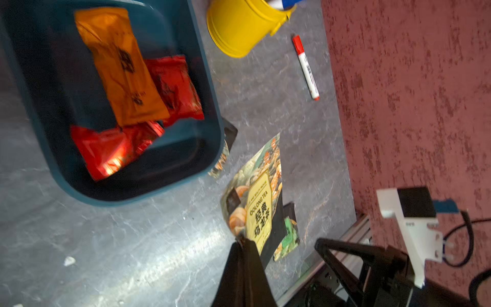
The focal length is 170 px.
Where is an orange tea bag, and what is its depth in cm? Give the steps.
Position in the image: (103, 24)
Edges: (99, 74), (141, 56)
Size in the image = √((141 - 99)² + (74 - 56)²) = 46 px
True size ≈ 5.2 cm
Distance from the camera = focal length × true size / size in the image = 170 × 5.2 / 46 = 19.2 cm
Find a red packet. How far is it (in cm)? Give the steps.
Position in the image: (167, 69)
Edges: (165, 57), (183, 118)
Size in the image = √((183 - 165)² + (118 - 57)²) = 64 px
True size ≈ 8.0 cm
Distance from the camera = focal length × true size / size in the image = 170 × 8.0 / 64 = 21.2 cm
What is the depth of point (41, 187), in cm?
18.2
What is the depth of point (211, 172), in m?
0.28
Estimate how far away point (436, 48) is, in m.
0.36
